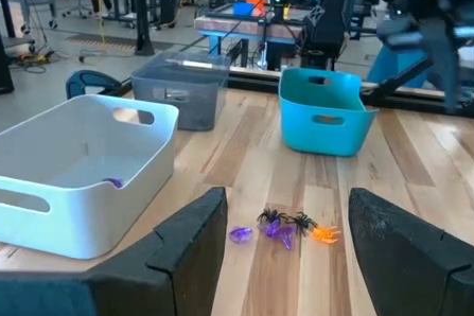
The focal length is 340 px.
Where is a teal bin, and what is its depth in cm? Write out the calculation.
Location: (327, 120)
Edge pixels: (282, 107), (373, 118)
Span in the image = sqrt((373 - 282)**2 + (118 - 107)**2) = 92 px
Real span ~ 12.7 cm
Depth = focal length * real span / span in the image = 340 * 12.7 / 92 = 46.9 cm
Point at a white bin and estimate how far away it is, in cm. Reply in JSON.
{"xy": [58, 203], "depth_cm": 26.7}
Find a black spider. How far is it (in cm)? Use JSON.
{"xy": [301, 221], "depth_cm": 37.2}
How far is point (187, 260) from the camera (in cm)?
6.5
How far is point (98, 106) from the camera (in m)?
0.438
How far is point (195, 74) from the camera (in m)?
0.651
